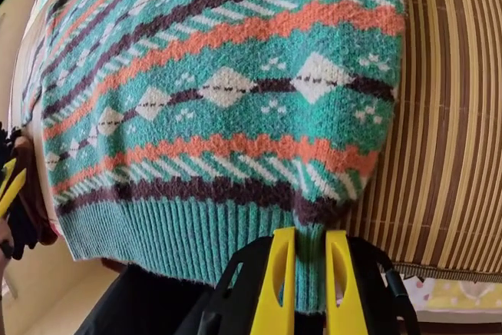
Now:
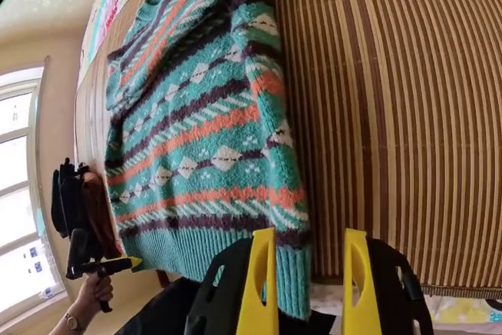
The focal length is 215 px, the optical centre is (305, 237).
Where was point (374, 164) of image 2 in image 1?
[452, 130]
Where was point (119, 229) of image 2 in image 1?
[55, 204]
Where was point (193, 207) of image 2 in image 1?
[158, 165]
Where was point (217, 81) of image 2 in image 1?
out of view
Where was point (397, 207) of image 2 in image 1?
[468, 187]
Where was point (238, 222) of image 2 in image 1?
[242, 191]
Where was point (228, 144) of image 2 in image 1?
[234, 66]
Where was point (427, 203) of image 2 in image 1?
[494, 186]
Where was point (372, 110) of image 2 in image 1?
[455, 67]
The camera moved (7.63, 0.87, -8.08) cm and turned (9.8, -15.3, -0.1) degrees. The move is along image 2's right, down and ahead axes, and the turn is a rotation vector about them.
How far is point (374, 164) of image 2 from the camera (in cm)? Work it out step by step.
Match in image 1: (452, 130)
Lens distortion: too large to triangulate
Estimated depth ≈ 18.5 cm
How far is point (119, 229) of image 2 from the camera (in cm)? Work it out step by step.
Match in image 1: (55, 204)
Lens distortion: too large to triangulate
Estimated depth ≈ 43.0 cm
